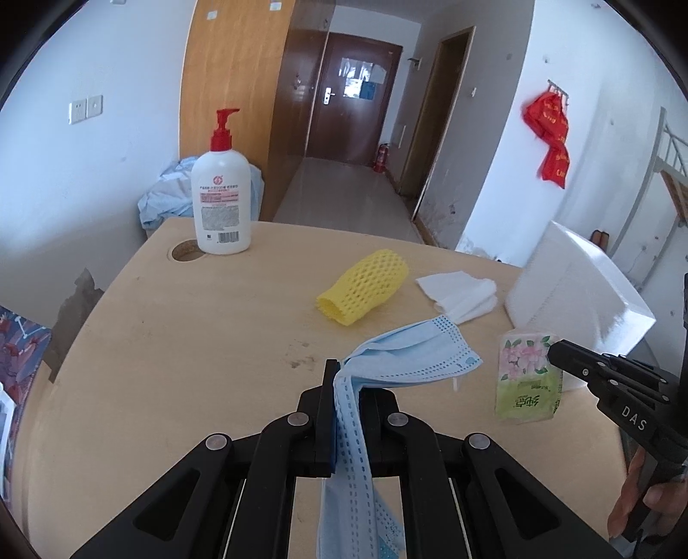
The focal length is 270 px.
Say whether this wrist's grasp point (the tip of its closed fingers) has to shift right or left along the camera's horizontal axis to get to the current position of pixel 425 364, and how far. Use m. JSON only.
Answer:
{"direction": "right", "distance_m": 0.039}

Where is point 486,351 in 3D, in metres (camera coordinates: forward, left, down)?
(0.292, -0.175, 0.065)

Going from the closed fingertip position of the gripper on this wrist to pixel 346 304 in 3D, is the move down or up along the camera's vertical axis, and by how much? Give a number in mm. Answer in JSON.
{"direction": "up", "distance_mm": 30}

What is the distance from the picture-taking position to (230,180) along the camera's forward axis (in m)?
0.266

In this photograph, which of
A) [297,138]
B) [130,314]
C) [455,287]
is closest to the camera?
[130,314]

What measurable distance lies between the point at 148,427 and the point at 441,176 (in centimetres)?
218.5

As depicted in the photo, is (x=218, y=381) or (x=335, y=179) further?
(x=335, y=179)

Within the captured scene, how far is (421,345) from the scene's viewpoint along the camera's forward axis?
130 millimetres

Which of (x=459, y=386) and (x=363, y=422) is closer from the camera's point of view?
(x=363, y=422)

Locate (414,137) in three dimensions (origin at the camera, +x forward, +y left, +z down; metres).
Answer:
(2.366, -0.733, -1.716)

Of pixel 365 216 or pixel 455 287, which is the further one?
pixel 365 216

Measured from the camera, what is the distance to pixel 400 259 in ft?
1.017

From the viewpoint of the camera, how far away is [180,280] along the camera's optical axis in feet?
0.934

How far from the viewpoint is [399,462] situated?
0.064 metres

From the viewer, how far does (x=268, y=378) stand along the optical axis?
221 mm

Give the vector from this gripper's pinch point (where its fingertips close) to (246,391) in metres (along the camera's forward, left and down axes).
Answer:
(0.076, 0.085, 0.044)

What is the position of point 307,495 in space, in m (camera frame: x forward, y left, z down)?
(0.153, 0.028, 0.143)

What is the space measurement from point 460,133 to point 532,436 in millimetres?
1982

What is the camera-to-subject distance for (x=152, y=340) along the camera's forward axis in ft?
0.708

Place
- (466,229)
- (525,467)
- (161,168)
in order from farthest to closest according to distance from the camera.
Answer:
1. (466,229)
2. (161,168)
3. (525,467)

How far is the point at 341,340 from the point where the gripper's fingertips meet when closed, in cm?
13.8

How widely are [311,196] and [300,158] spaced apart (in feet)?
3.165

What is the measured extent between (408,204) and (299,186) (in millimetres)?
1132

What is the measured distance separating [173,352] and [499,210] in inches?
69.56

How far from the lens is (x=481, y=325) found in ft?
1.070

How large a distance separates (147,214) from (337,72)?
10.591 ft

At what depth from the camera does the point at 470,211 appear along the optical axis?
1.448 meters
